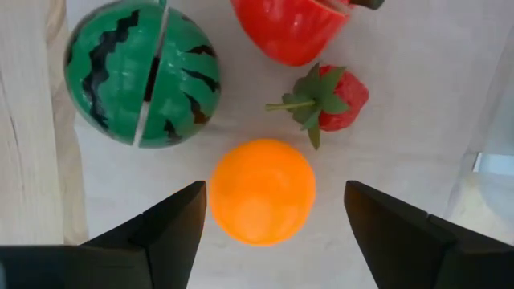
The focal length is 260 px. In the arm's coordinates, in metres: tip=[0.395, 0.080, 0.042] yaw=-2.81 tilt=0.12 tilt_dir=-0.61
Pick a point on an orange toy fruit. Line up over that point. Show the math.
Orange toy fruit: at (263, 181)
Going straight down, the gripper lands at: (279, 182)
Error right in the picture: about -0.007 m
Error up in the picture: about 0.001 m
Picture right, in the arm's axes = (cos(yaw), sin(yaw)) = (cos(-2.81), sin(-2.81)) = (-0.946, -0.326)
Picture up, in the arm's axes = (-sin(yaw), cos(yaw)) = (0.326, -0.946)
Move = error right * picture right + error up * picture up = -0.007 * (-0.946, -0.326) + 0.001 * (0.326, -0.946) = (0.007, 0.001) m
New position = tip + move = (0.395, 0.080) + (0.007, 0.001) = (0.402, 0.081) m
Length of the move = sqrt(0.007^2 + 0.001^2) = 0.007 m
Lined up to begin with (within 0.02 m)? 0.007 < 0.02, so yes
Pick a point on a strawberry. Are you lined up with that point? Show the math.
Strawberry: at (325, 101)
Going straight down, the gripper lands at: (279, 182)
Error right in the picture: about 0.020 m
Error up in the picture: about 0.036 m
Picture right, in the arm's axes = (cos(yaw), sin(yaw)) = (cos(-2.81), sin(-2.81)) = (-0.946, -0.326)
Picture up, in the arm's axes = (-sin(yaw), cos(yaw)) = (0.326, -0.946)
Move = error right * picture right + error up * picture up = 0.020 * (-0.946, -0.326) + 0.036 * (0.326, -0.946) = (-0.007, -0.041) m
New position = tip + move = (0.395, 0.080) + (-0.007, -0.041) = (0.388, 0.039) m
Length of the move = sqrt((-0.007)^2 + (-0.041)^2) = 0.042 m
Lined up (within 0.02 m)? 0.042 >= 0.02, so no
